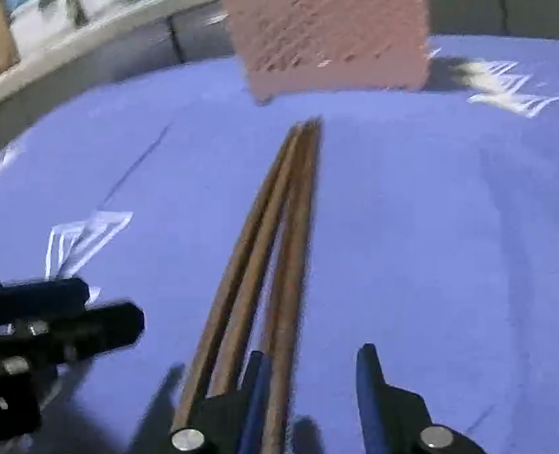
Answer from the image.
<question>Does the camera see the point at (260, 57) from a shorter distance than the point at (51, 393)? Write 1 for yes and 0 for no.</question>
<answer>0</answer>
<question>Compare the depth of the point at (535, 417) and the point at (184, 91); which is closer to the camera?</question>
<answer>Of the two, the point at (535, 417) and the point at (184, 91), the one nearest the camera is the point at (535, 417).</answer>
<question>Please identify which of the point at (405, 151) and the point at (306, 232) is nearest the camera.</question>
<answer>The point at (405, 151) and the point at (306, 232) differ in depth, and the closer of them is the point at (306, 232).</answer>
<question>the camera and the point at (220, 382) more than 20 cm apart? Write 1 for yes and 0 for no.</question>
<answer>0</answer>
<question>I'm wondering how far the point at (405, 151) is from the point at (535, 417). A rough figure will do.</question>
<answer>The point at (535, 417) and the point at (405, 151) sit about 17 cm from each other.</answer>
